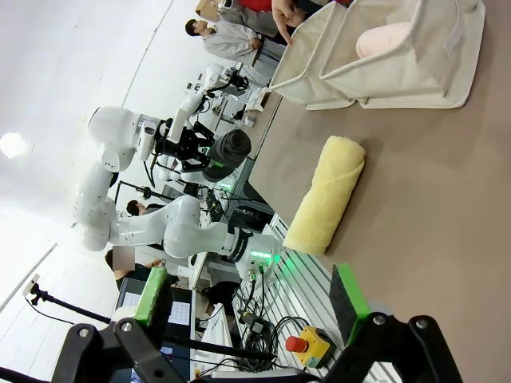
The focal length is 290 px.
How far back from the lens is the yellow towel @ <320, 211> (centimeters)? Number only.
48.9
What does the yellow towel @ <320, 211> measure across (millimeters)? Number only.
69
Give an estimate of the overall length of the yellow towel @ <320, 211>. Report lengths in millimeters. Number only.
212
